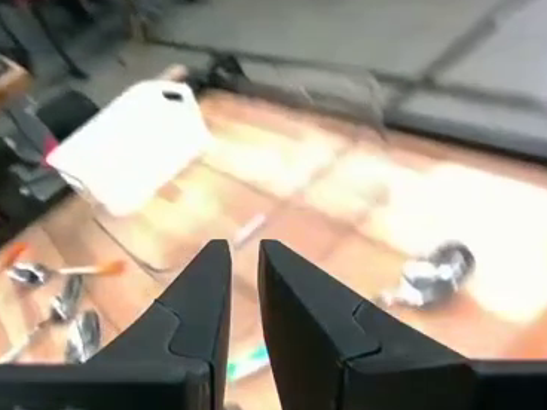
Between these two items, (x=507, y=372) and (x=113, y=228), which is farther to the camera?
(x=113, y=228)

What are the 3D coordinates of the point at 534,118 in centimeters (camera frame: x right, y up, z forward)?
(80.1, 27.3, 160.8)

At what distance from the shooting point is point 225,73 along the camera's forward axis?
629 mm

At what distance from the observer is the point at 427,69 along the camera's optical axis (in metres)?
1.936

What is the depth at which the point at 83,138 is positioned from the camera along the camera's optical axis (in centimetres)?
55.0

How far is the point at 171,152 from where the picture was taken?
0.540 metres

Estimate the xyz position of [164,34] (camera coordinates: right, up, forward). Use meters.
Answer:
(-0.679, 1.057, 2.898)

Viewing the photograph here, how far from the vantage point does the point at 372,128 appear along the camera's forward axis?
0.472 meters

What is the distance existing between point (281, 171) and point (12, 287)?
0.951 ft

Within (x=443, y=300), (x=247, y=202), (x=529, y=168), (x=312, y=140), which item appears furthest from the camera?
(x=312, y=140)

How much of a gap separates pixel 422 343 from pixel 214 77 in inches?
23.74

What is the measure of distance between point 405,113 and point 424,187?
0.327 ft

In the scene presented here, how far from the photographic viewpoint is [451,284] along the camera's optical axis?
0.343 meters

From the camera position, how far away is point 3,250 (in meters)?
0.502

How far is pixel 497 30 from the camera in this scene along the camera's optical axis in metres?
1.982

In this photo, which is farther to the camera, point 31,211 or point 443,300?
point 31,211

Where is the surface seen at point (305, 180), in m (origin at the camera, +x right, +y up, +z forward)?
(0.027, 0.023, 0.447)

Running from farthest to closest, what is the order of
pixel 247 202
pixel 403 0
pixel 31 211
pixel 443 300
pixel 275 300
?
1. pixel 403 0
2. pixel 31 211
3. pixel 247 202
4. pixel 443 300
5. pixel 275 300

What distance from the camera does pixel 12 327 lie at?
1.365 ft

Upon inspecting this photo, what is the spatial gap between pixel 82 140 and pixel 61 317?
228mm

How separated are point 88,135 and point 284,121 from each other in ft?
0.768

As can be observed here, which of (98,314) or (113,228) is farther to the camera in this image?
(113,228)

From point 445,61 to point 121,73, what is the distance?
167.0 centimetres
